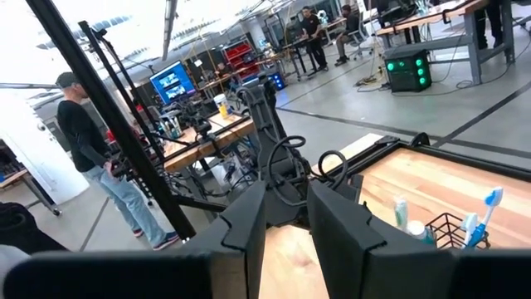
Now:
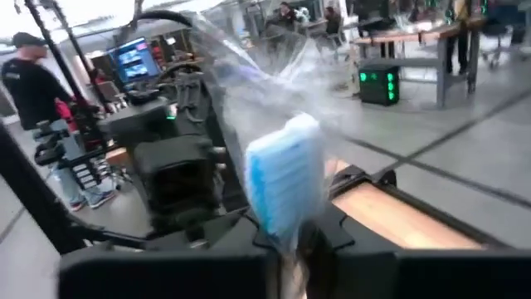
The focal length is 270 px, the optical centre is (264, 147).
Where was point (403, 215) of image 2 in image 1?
[438, 166]
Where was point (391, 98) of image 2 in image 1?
[422, 83]
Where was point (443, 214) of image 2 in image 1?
[474, 159]
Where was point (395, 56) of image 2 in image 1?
[421, 40]
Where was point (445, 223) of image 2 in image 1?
[476, 166]
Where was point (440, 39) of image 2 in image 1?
[466, 14]
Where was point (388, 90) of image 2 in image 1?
[419, 76]
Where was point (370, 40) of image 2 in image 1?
[392, 28]
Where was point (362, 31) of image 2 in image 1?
[383, 22]
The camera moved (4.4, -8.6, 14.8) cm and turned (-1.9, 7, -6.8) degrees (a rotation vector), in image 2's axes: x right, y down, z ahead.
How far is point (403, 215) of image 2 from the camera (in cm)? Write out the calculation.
In image 1: (438, 166)
Lens distortion: small
Without the rotation = (438, 166) rotated by (1.9, -7, 6.8) degrees = (392, 173)
Parallax in y = 173 − 215 = -42 px
Pixels from centre = 173 − 147 = 26 px
Depth = (focal length × move down − pixels from centre × move ahead) ÷ parallax = (270 × (-8.6) − 26 × 14.8) ÷ (-42) = (-2322 − 384.8) ÷ (-42) = -2706.8 ÷ (-42) = 64.4 cm
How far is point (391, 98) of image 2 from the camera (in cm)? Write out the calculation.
In image 1: (422, 83)
Lens distortion: small
Without the rotation = (422, 83) rotated by (1.9, -7, 6.8) degrees = (388, 94)
Parallax in y = 94 − 98 = -4 px, too small to triangulate
Depth by eye ≈ 349.4 cm
